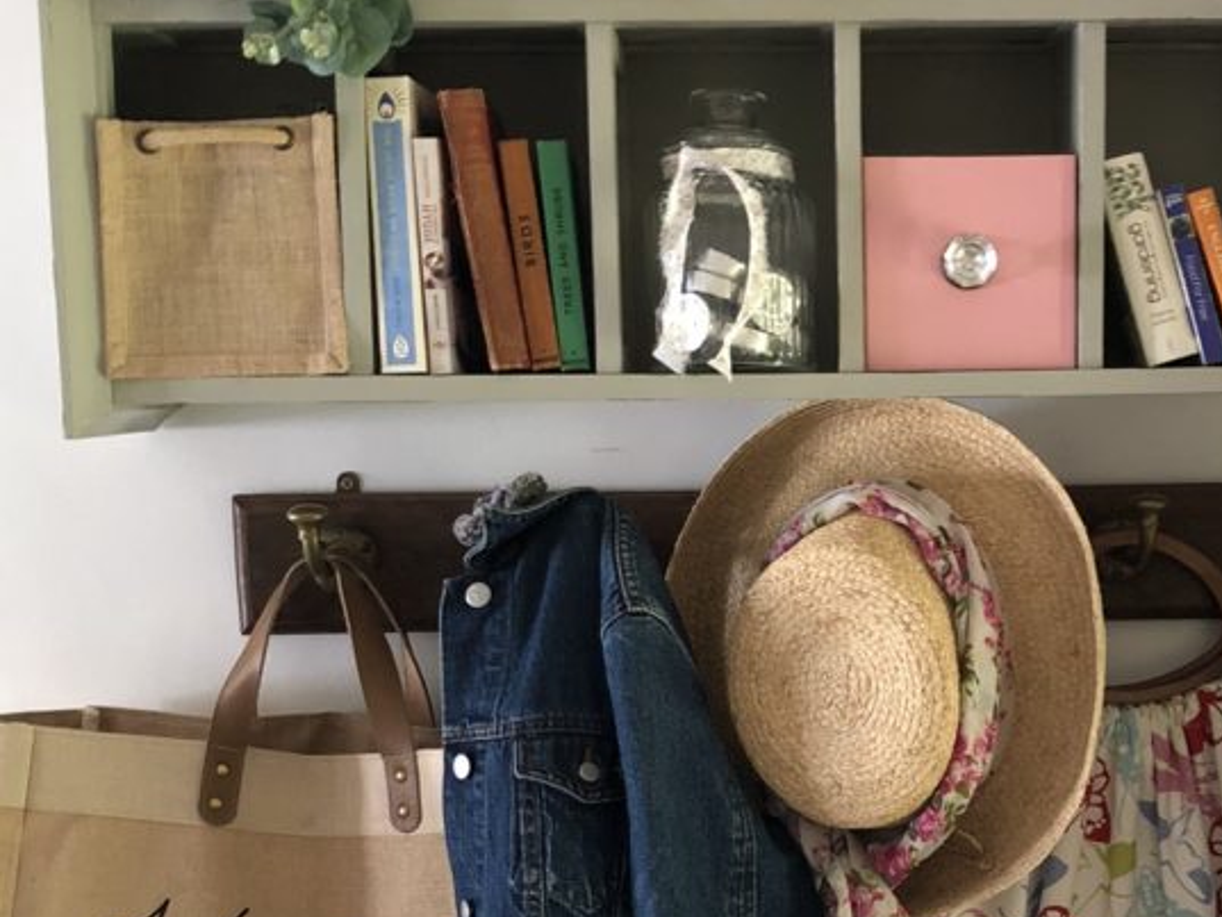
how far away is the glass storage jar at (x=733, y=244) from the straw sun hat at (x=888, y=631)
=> 0.27 m
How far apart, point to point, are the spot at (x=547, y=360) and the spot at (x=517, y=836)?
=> 0.30 m
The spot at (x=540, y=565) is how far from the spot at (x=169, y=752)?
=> 0.28 m
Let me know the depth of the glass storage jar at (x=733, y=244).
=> 1.84 m
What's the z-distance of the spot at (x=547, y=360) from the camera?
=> 1.85 m
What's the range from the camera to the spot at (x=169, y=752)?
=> 1.89 m
